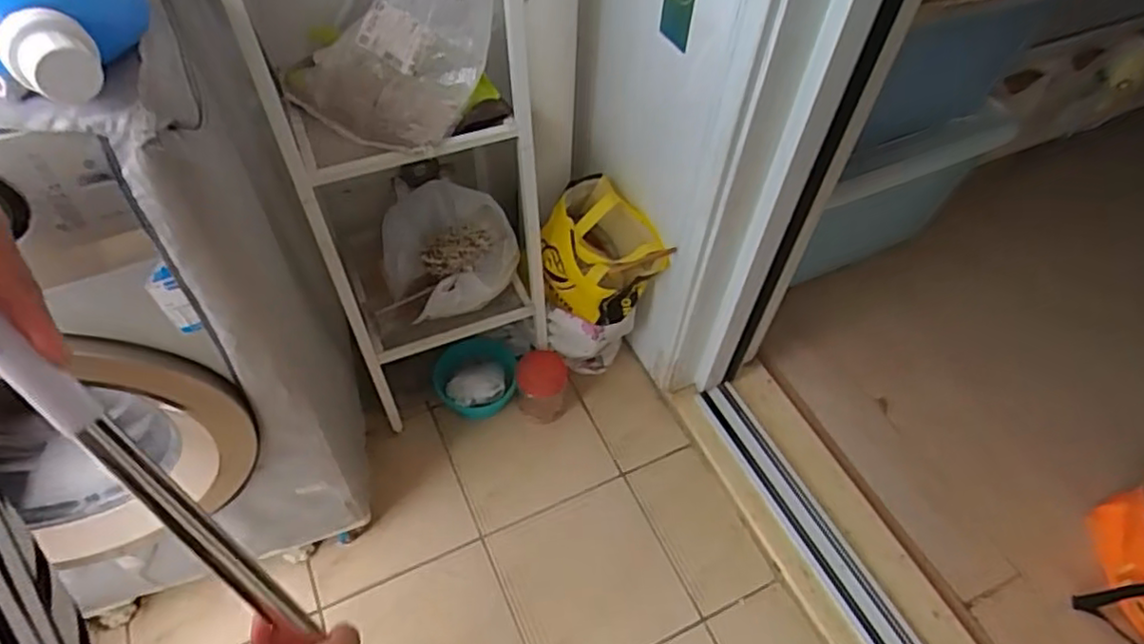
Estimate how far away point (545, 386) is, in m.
1.305
